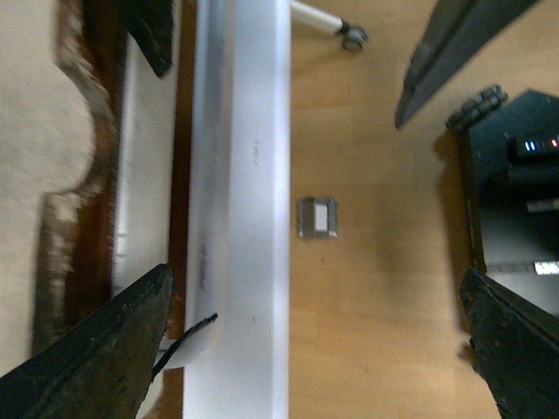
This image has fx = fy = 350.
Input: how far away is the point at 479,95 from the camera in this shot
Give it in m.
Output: around 0.821 metres
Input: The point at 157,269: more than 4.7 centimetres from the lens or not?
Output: yep
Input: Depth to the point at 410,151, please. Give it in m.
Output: around 0.949 metres
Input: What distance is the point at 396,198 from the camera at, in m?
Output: around 0.947 metres
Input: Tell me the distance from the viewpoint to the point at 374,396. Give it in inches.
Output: around 35.4 inches
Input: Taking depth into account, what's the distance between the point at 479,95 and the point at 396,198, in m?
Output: around 0.312 metres
